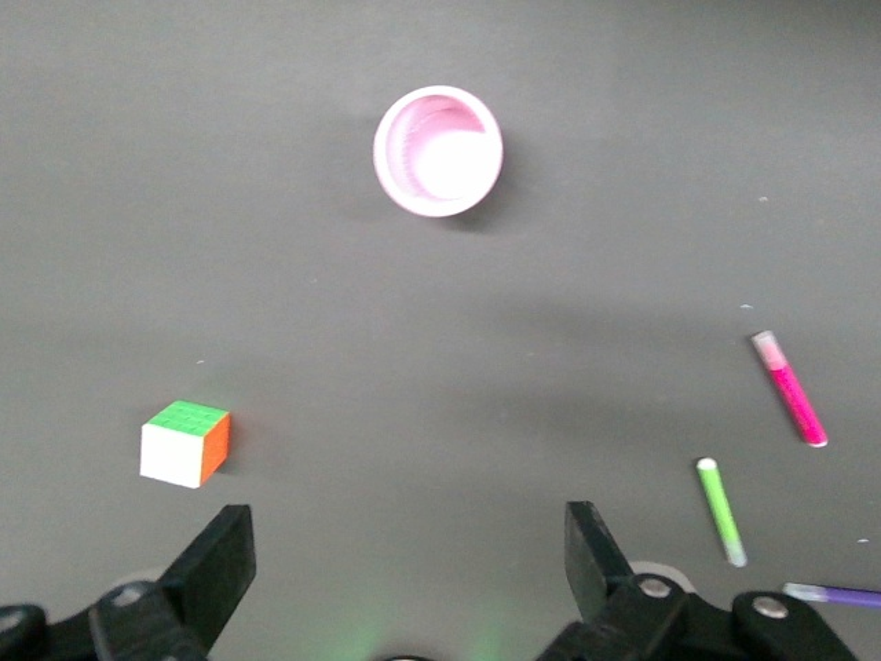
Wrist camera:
- How far must the end effector travel sideways and vertically to aim directly at the pink cup seen at 438,137, in inches?
- Right by 0.2 in and up by 8.2 in
- Looking at this photo, what's the depth of the pink cup seen at 438,137, in inches?
- 18.3 in
